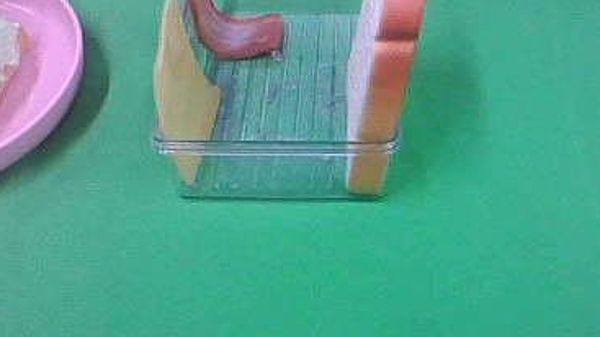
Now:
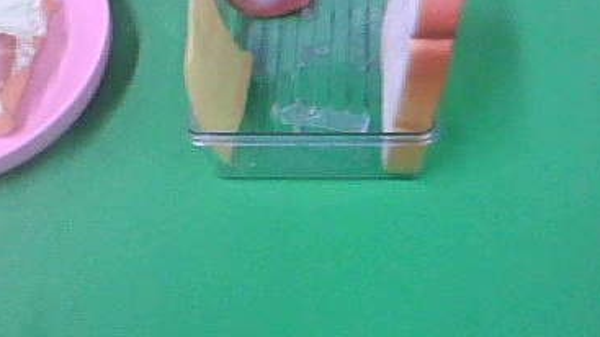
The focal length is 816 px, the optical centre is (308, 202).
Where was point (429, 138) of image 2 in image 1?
[391, 148]
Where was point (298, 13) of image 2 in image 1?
[267, 55]
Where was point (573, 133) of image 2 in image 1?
[530, 161]
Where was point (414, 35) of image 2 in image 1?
[378, 37]
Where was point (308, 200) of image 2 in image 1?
[270, 219]
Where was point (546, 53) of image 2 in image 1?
[503, 92]
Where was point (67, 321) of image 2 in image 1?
[16, 333]
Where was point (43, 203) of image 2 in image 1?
[0, 221]
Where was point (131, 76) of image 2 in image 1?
[99, 107]
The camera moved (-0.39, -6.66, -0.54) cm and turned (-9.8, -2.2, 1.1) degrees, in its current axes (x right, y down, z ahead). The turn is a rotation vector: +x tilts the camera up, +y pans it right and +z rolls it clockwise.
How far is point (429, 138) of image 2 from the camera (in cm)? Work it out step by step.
Same point in image 1: (391, 148)
Lens distortion: small
With the camera's turn undone = (391, 148) rotated by (9.8, 2.2, -1.1) degrees = (423, 2)
Parallax in y = 2 - 138 = -136 px
Pixels from centre = 2 - 202 = -200 px
Depth = (focal length * move down - pixels from centre * move ahead) / parallax = (816 * (-6.66) - (-200) * (-0.54)) / (-136) = (-5434.56 - 108) / (-136) = -5542.56 / (-136) = 40.8 cm
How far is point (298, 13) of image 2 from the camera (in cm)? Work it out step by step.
Same point in image 1: (267, 55)
Lens distortion: small
With the camera's turn undone = (267, 55) rotated by (9.8, 2.2, -1.1) degrees = (293, -94)
Parallax in y = -94 - 13 = -107 px
Pixels from centre = -94 - 202 = -296 px
Depth = (focal length * move down - pixels from centre * move ahead) / parallax = (816 * (-6.66) - (-296) * (-0.54)) / (-107) = (-5434.56 - 159.84) / (-107) = -5594.4 / (-107) = 52.3 cm
